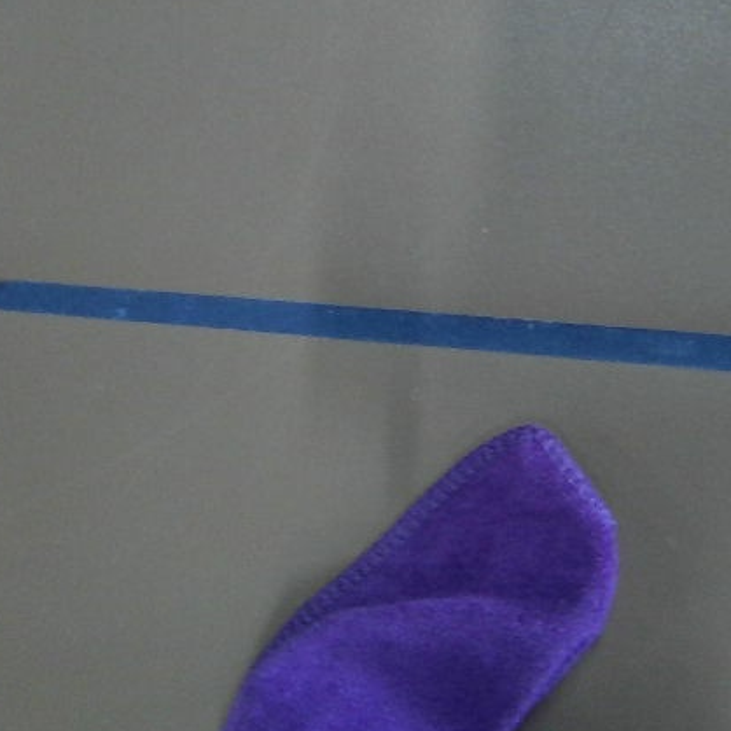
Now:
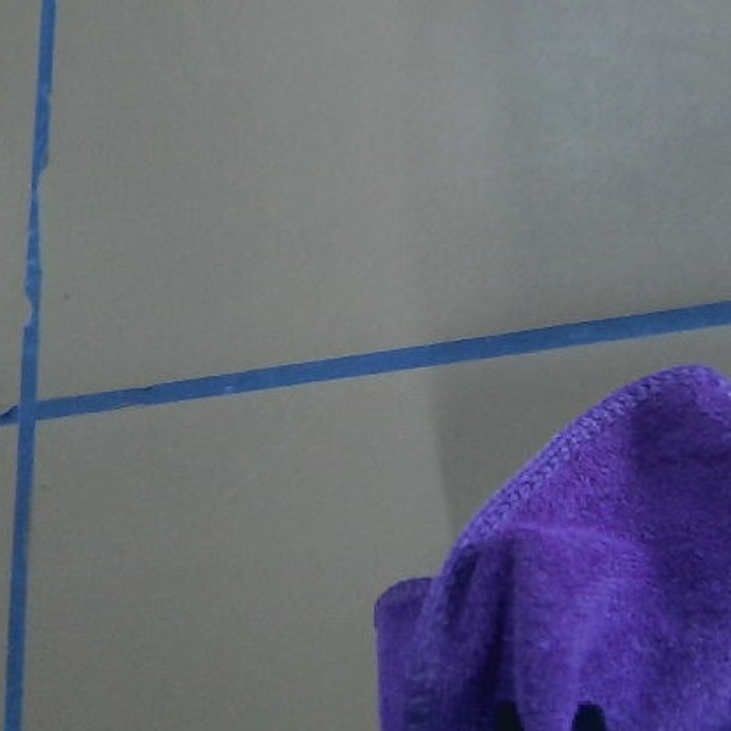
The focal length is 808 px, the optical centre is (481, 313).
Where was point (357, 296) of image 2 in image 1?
[335, 212]
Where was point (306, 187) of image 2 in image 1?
[281, 16]
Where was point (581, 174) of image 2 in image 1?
[730, 89]
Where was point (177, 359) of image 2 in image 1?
[45, 249]
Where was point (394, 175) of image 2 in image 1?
[425, 26]
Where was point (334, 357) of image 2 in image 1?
[286, 300]
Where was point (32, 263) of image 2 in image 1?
out of view
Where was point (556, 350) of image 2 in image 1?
[632, 367]
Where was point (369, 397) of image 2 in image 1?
[330, 374]
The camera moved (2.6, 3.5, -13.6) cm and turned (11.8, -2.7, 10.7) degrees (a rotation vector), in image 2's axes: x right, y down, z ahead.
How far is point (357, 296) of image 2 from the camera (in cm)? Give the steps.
Match in image 1: (335, 212)
Lens distortion: small
With the camera's turn undone = (335, 212) rotated by (-11.8, 2.7, -10.7) degrees = (374, 403)
Disparity in y = 403 - 296 = 107 px
Pixels from centre = 403 - 313 = 90 px
Depth = (focal length × move down - pixels from centre × move ahead) / disparity = (808 × 3.5 - 90 × (-13.6)) / 107 = (2828 - (-1224)) / 107 = 4052 / 107 = 37.9 cm
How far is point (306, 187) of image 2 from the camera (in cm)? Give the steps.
Match in image 1: (281, 16)
Lens distortion: small
With the camera's turn undone = (281, 16) rotated by (-11.8, 2.7, -10.7) degrees = (296, 231)
Disparity in y = 231 - 187 = 44 px
Pixels from centre = 231 - 313 = -82 px
Depth = (focal length × move down - pixels from centre × move ahead) / disparity = (808 × 3.5 - (-82) × (-13.6)) / 44 = (2828 - 1115.2) / 44 = 1712.8 / 44 = 38.9 cm
